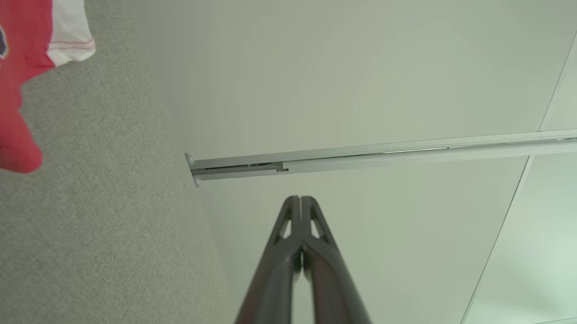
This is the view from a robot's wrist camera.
[request] Say the depth of the surface at (289, 0).
[reply] 574 millimeters or so.
[request] camera to the surface at (280, 176) distance pls
[reply] 774 millimeters from the camera.
[request] Which is further off, the surface at (411, 111) or the surface at (168, 192)?
[reply] The more distant is the surface at (411, 111).
[request] Quick check: how far is the surface at (461, 80) from the surface at (76, 170)?
[reply] I'd say 782 millimeters.
[request] Which is the far one, the surface at (76, 170) or the surface at (461, 80)?
[reply] My answer is the surface at (461, 80).
[request] Q: distance between the surface at (411, 111) and the surface at (289, 0)?
[reply] It's about 402 millimeters.
[request] Find the depth of the surface at (165, 201).
[reply] Looks like 306 millimeters.
